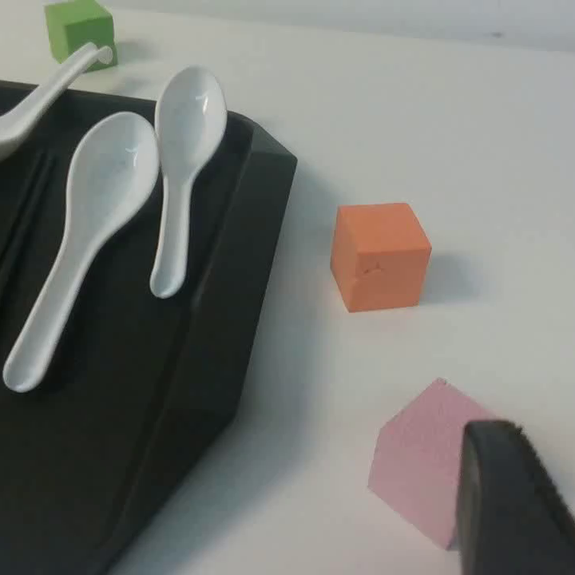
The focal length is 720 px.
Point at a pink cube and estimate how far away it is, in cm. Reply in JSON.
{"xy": [418, 463], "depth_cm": 23.9}
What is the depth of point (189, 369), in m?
0.28
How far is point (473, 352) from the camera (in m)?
0.32
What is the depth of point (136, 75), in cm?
52.9
